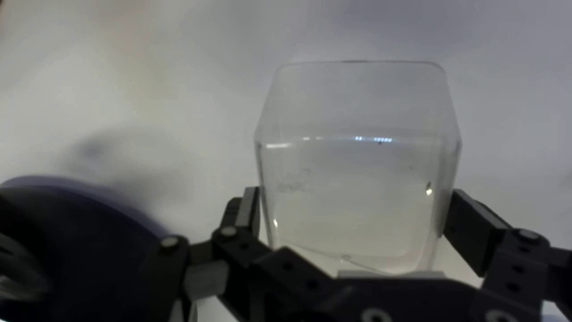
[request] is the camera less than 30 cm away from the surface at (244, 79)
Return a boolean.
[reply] true
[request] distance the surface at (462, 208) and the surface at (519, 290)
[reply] about 6.1 cm
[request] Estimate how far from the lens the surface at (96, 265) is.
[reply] about 23.4 cm
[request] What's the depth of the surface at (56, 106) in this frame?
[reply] about 23.0 cm
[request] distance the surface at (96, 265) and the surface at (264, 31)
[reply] about 19.9 cm
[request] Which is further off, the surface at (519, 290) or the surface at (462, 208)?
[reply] the surface at (462, 208)
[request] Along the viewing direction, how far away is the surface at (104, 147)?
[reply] about 24.2 cm
